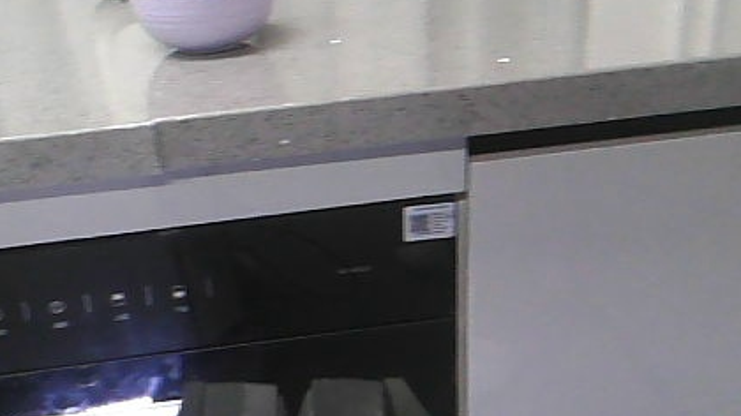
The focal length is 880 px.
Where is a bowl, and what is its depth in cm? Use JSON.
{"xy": [205, 11], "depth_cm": 72.1}
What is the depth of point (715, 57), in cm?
63.7
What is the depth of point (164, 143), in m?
0.62
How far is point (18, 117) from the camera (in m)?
0.65
